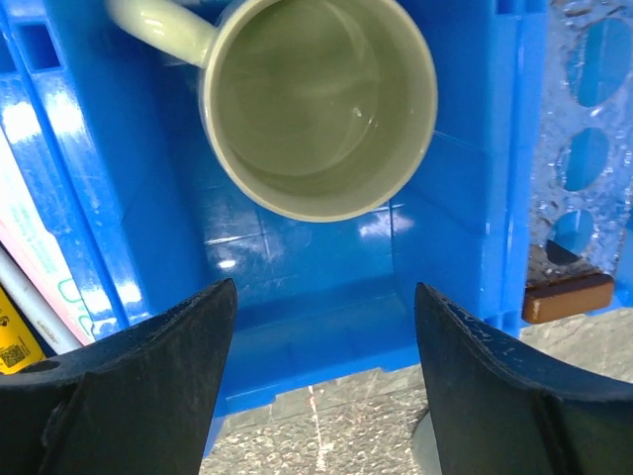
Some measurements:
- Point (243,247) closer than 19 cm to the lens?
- no
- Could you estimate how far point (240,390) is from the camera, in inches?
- 9.9 in
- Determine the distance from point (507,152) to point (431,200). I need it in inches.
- 2.4 in
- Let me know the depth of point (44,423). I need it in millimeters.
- 56 mm
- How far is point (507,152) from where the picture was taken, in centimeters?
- 15.9 cm
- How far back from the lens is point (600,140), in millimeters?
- 214 mm
